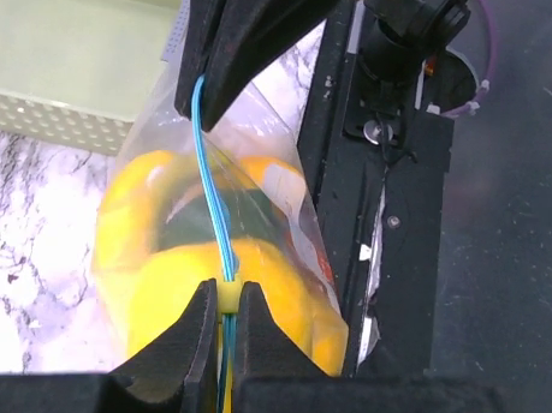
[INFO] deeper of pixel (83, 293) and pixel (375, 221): pixel (375, 221)
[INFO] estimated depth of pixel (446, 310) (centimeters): 42.9
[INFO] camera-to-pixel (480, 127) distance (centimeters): 51.9
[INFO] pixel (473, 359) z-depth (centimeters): 41.4
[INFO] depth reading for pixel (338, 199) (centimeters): 46.3
